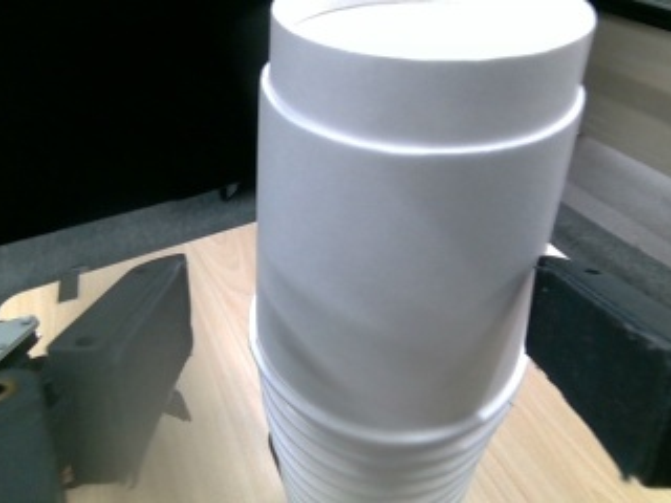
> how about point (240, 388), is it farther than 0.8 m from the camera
Nope
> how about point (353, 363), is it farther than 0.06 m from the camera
Yep
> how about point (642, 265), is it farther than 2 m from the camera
Nope
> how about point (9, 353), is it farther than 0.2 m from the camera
Yep
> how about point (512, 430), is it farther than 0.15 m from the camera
Yep
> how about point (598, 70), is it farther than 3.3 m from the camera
Nope
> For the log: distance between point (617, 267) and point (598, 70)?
Around 0.614 m.
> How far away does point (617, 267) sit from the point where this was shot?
It's 1.472 m away.
